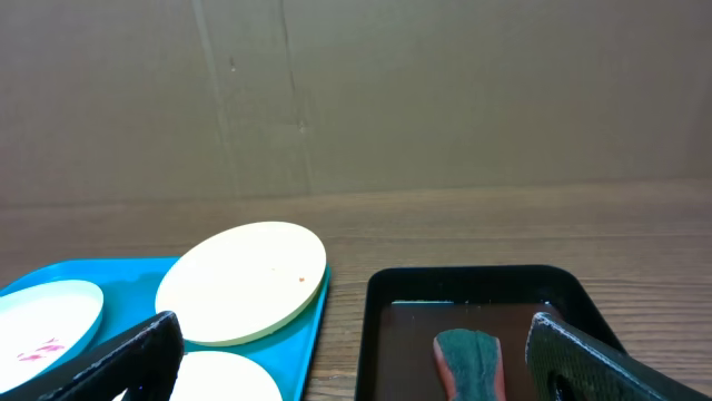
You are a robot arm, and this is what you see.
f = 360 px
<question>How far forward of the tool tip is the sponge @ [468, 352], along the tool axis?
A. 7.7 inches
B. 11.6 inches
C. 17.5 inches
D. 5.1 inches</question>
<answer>D. 5.1 inches</answer>
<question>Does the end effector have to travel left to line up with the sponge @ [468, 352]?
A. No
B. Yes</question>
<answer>A. No</answer>
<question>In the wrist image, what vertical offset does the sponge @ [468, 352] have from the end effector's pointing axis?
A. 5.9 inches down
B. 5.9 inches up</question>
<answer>A. 5.9 inches down</answer>
